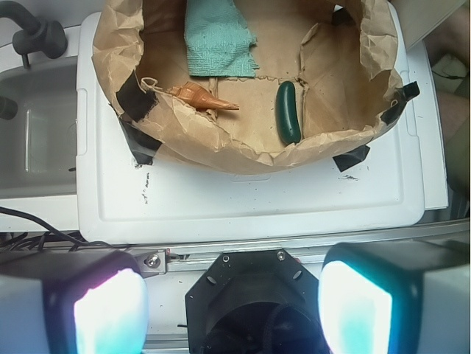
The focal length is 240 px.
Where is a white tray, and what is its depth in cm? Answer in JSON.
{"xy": [257, 214], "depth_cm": 27.8}
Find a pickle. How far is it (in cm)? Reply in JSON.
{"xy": [288, 111], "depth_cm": 26.7}
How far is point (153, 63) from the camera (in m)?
0.290
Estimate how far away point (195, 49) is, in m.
0.265
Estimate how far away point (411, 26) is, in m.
0.262
